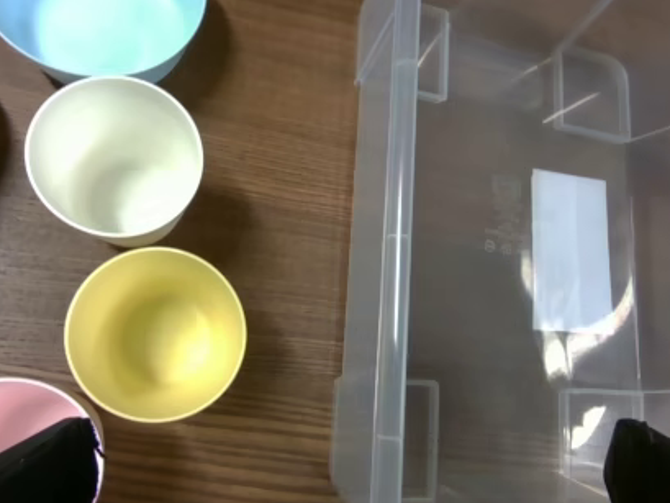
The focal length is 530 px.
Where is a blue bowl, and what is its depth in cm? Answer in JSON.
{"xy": [97, 17], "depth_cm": 33.1}
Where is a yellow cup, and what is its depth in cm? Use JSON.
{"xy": [154, 318], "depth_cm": 30.8}
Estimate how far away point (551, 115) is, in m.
0.42
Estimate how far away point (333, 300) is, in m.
0.35
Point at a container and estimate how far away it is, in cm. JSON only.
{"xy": [595, 285], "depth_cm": 40.7}
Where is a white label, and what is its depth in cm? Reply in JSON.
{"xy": [570, 212], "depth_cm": 41.1}
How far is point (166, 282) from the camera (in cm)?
28.2
